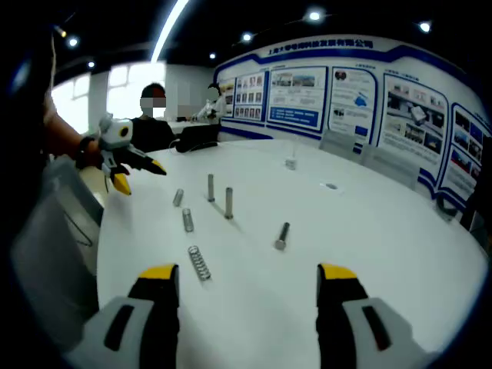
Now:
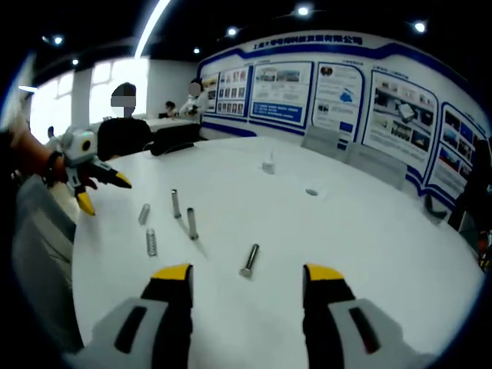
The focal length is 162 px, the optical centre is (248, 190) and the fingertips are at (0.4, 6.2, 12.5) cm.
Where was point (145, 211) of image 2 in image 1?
[179, 195]
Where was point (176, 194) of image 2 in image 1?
[212, 179]
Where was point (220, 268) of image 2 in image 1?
[254, 241]
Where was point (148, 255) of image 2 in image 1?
[185, 231]
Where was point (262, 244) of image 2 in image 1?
[291, 223]
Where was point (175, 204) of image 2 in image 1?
[211, 188]
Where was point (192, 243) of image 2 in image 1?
[227, 221]
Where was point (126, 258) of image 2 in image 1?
[161, 234]
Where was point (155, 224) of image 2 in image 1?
[189, 206]
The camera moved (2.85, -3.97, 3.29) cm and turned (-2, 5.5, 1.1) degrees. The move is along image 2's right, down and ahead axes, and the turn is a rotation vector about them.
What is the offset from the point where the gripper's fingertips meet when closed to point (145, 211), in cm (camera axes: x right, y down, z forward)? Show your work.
Match in image 1: (179, 195)
Lens distortion: too large to triangulate
Depth ≈ 27.6 cm
Right of the camera ≈ -20.7 cm
Down from the camera ≈ 4.3 cm
From the fingertips = (right, down, depth) − fingertips = (-20.7, 4.3, 27.6) − (0.4, 6.2, 12.5) = (-21.1, -1.9, 15.1) cm
Is that point where the fingertips would close? no
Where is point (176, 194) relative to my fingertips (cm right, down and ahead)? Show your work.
Match in image 1: (212, 179)
Lens distortion: too large to triangulate
Depth ≈ 27.2 cm
Right of the camera ≈ -13.0 cm
Down from the camera ≈ 0.8 cm
From the fingertips = (right, down, depth) − fingertips = (-13.0, 0.8, 27.2) − (0.4, 6.2, 12.5) = (-13.4, -5.4, 14.7) cm
Is that point where the fingertips would close? no
